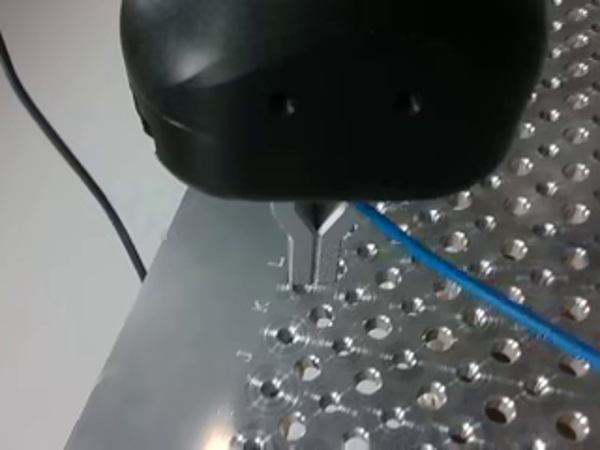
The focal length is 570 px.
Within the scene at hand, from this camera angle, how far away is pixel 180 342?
20.3cm

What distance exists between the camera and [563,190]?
0.222 metres

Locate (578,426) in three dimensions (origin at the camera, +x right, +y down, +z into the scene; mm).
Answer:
(82, 60, 171)

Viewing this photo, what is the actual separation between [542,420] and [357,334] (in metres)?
0.061

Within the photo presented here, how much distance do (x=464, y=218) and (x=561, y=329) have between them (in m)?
0.052

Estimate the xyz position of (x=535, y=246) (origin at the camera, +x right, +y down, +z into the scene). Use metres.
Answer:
(0.084, 0.008, 0.209)

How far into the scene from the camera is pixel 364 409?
0.594ft

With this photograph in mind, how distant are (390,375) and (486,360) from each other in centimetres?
3.1

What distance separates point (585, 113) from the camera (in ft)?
0.796

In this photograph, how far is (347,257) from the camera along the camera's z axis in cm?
21.5

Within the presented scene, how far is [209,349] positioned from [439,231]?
9.6cm

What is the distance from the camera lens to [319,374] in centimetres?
19.0

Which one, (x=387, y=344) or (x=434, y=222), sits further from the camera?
(x=434, y=222)

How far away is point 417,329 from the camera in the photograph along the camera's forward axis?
19.5 centimetres

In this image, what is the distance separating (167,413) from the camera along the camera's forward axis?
0.188 metres

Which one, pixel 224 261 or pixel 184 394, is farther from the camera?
pixel 224 261

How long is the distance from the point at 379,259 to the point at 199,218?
0.076m

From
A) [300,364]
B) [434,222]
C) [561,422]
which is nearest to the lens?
[561,422]

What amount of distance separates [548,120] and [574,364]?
0.351 feet

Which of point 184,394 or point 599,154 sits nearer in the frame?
point 184,394

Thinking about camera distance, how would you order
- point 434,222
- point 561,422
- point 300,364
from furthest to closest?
point 434,222, point 300,364, point 561,422

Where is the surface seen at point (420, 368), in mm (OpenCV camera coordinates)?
(39, 47, 187)

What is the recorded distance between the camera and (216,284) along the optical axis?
0.708 feet
